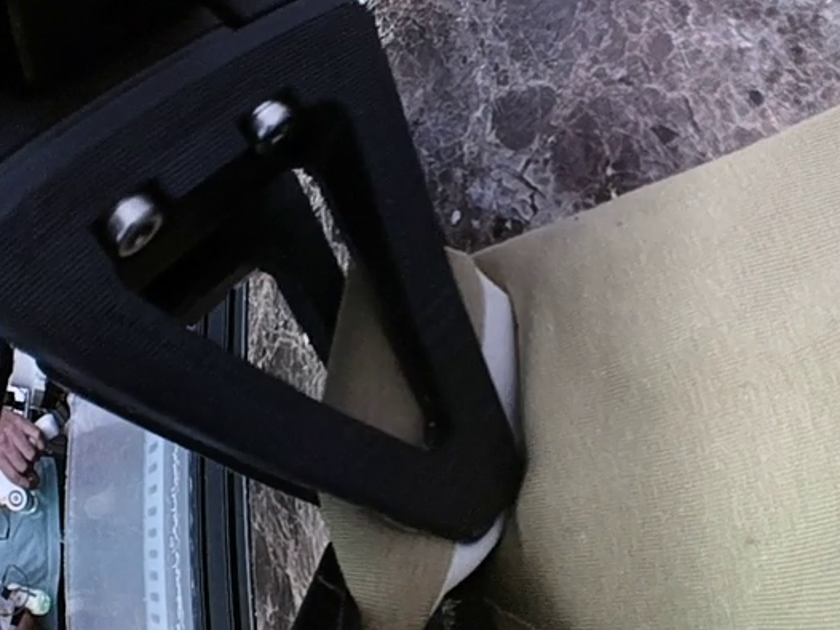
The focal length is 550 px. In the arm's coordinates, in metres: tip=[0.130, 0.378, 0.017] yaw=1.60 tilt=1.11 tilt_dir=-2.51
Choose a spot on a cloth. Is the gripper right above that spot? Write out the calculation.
Cloth: at (711, 533)
Where the gripper would land: (426, 584)
Error right in the picture ≈ 0.057 m
Error up in the picture ≈ 0.008 m
Picture right, in the arm's axes = (cos(yaw), sin(yaw)) = (cos(1.60), sin(1.60)) = (-0.029, 1.000)
Picture up, in the arm's axes = (-sin(yaw), cos(yaw)) = (-1.000, -0.029)
Move = error right × picture right + error up × picture up = 0.057 × (-0.029, 1.000) + 0.008 × (-1.000, -0.029) = (-0.010, 0.057) m
Goal = tip + move = (0.130, 0.378) + (-0.010, 0.057) = (0.120, 0.435) m
Length of the move = √((-0.010)² + 0.057²) = 0.058 m
Lined up (within 0.02 m)? 0.058 ≥ 0.02, so no
